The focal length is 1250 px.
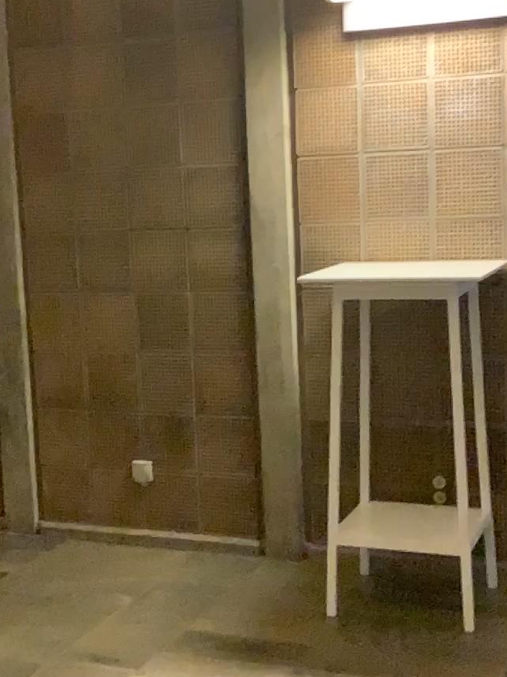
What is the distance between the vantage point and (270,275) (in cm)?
485

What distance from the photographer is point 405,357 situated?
15.2ft

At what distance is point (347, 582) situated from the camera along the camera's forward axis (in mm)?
4681

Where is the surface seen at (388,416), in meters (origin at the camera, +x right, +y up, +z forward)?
(0.50, -0.29, 4.68)

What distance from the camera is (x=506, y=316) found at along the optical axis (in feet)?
15.1

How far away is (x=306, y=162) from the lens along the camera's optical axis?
474 cm

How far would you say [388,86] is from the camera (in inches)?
182

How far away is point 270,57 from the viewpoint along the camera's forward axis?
4.72 meters

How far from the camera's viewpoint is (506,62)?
14.7ft

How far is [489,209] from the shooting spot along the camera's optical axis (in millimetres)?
4570
